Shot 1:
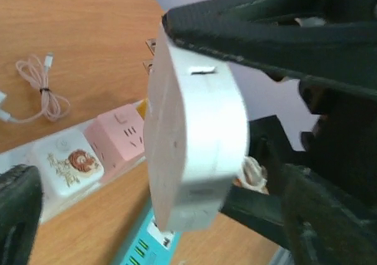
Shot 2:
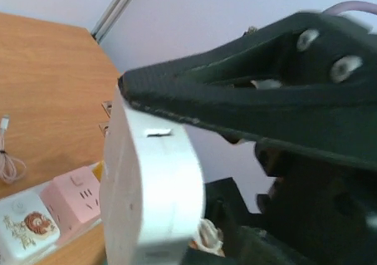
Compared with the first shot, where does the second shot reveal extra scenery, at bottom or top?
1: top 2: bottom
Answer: 1
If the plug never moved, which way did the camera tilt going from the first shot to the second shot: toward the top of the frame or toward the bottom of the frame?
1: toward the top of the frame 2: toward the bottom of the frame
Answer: 1
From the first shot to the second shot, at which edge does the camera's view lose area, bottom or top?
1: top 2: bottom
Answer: 2
